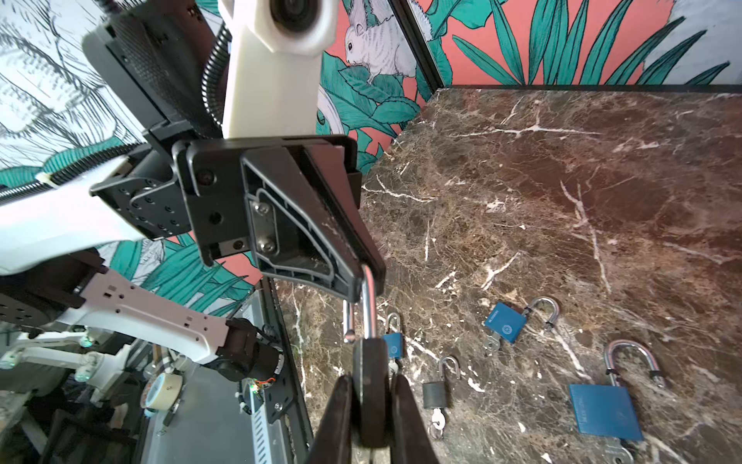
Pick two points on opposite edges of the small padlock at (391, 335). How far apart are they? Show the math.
Actual size ~ 7.2 cm
Endpoints: (389, 313), (395, 359)
Size in the image = sqrt((395 - 389)**2 + (359 - 313)**2) = 46 px
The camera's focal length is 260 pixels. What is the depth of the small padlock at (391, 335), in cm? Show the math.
Depth = focal length * actual size / size in the image = 260 * 7.2 / 46 = 40.7 cm
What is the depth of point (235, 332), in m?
0.471
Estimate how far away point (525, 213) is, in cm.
39.6
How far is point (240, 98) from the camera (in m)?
0.125
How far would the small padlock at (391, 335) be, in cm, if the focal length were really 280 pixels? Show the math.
Depth = focal length * actual size / size in the image = 280 * 7.2 / 46 = 43.8 cm
